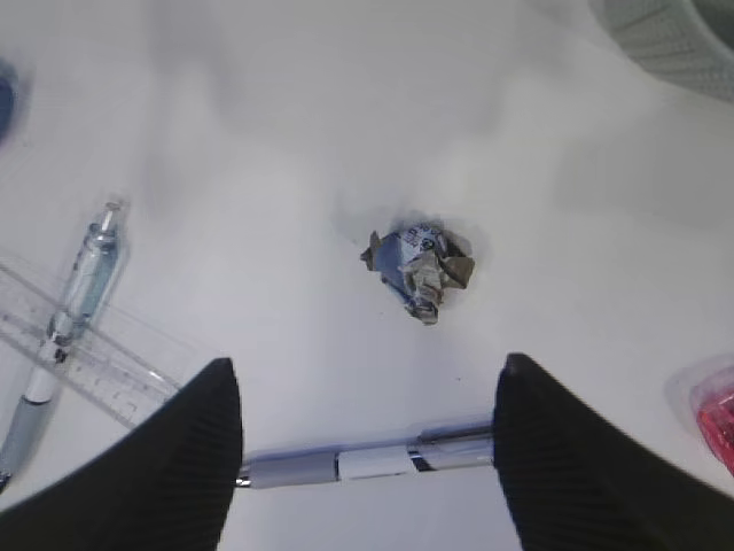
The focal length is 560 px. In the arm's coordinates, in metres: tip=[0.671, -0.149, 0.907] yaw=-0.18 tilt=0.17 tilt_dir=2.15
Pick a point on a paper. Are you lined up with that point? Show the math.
Paper: pixel (419, 268)
Where the gripper would land: (391, 240)
Gap right in the picture ~ 0.010 m
Gap up in the picture ~ -0.007 m
Picture right, in the arm's axes = (cos(yaw), sin(yaw)) = (cos(-0.18), sin(-0.18)) = (0.984, -0.179)
Picture up, in the arm's axes = (-sin(yaw), cos(yaw)) = (0.179, 0.984)
Move = gap right * picture right + gap up * picture up = 0.010 * (0.984, -0.179) + (-0.007) * (0.179, 0.984) = (0.009, -0.009) m
New position = tip + move = (0.671, -0.149) + (0.009, -0.009) = (0.680, -0.158) m
Length of the move = sqrt(0.009**2 + (-0.009)**2) = 0.013 m
Lined up (within 0.02 m)? 0.013 < 0.02, so yes
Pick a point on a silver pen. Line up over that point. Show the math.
Silver pen: pixel (357, 465)
Where the gripper would land: (391, 240)
Gap right in the picture ~ -0.013 m
Gap up in the picture ~ -0.097 m
Picture right, in the arm's axes = (cos(yaw), sin(yaw)) = (cos(-0.18), sin(-0.18)) = (0.984, -0.179)
Picture up, in the arm's axes = (-sin(yaw), cos(yaw)) = (0.179, 0.984)
Move = gap right * picture right + gap up * picture up = -0.013 * (0.984, -0.179) + (-0.097) * (0.179, 0.984) = (-0.030, -0.093) m
New position = tip + move = (0.671, -0.149) + (-0.030, -0.093) = (0.641, -0.242) m
Length of the move = sqrt((-0.030)**2 + (-0.093)**2) = 0.098 m
Lined up before the move (within 0.02 m)? 0.098 >= 0.02, so no
